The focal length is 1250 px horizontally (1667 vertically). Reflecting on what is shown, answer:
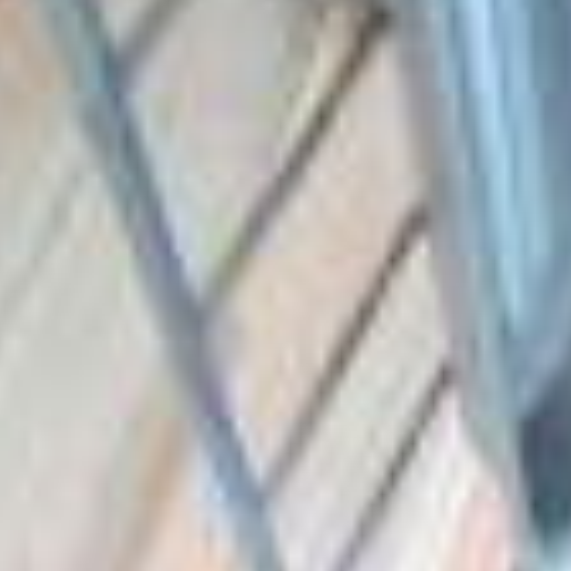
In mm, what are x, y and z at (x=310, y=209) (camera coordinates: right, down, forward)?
(6, -14, 311)

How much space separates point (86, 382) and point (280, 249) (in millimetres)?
68

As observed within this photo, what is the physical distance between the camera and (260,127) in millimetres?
283

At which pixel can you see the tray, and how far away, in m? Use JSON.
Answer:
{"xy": [239, 372], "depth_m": 0.299}

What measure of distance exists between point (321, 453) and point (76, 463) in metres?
0.11

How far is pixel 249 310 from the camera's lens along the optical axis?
0.976 feet

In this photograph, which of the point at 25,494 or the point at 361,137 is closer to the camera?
the point at 25,494

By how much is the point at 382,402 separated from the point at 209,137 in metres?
0.12

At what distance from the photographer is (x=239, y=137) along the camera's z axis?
277 mm

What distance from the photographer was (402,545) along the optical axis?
409 millimetres

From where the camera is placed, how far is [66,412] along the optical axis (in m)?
0.25

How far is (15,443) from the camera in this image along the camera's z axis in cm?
23.7

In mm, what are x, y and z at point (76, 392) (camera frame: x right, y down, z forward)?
(-41, 16, 249)

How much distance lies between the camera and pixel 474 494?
45.5 centimetres

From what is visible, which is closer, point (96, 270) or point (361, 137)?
point (96, 270)

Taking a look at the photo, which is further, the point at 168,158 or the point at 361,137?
the point at 361,137

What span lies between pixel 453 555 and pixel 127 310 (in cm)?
22.4

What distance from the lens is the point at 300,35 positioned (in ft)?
0.95
